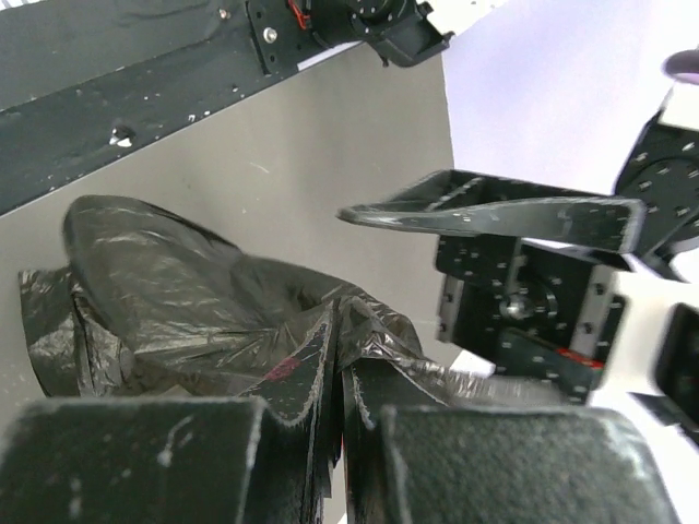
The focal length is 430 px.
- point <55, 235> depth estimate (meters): 0.335
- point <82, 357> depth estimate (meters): 0.325
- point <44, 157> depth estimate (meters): 0.316
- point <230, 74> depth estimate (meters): 0.413
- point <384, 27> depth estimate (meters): 0.387
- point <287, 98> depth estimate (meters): 0.476
